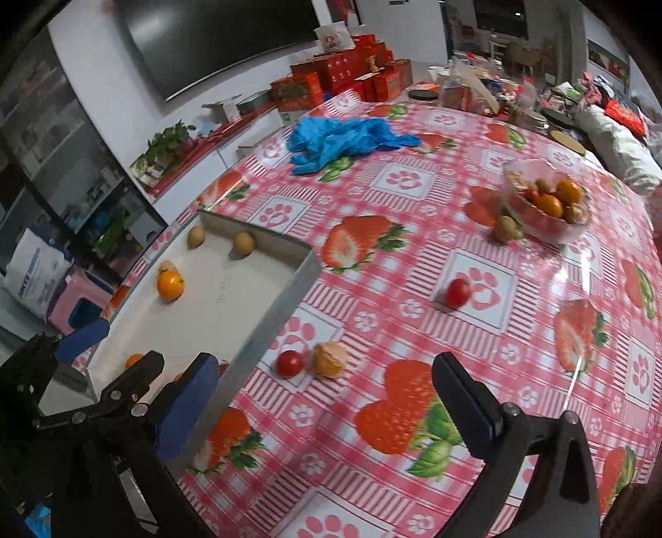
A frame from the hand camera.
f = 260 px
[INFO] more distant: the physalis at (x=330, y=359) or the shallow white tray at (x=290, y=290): the shallow white tray
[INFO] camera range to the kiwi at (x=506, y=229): 20 cm
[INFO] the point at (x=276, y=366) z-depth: 19 cm
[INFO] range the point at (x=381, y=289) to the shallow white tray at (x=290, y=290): 8 cm
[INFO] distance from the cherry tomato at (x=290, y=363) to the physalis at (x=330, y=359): 3 cm
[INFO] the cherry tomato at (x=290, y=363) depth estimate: 19 cm
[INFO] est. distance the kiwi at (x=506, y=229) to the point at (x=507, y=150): 23 cm
